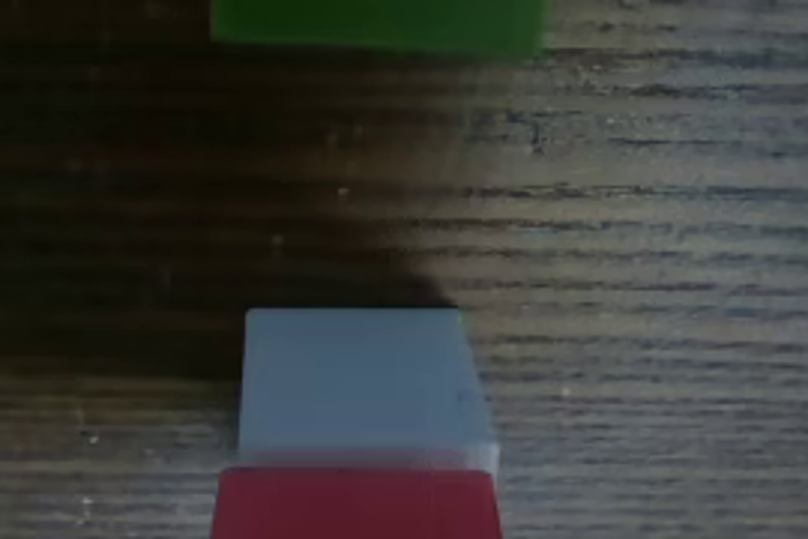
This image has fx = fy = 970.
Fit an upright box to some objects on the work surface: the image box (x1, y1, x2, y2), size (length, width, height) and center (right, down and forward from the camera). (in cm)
white block: [239, 308, 500, 473], [2.4, 0.4, 2.7], [-0.5, 1.1, 10.5] cm

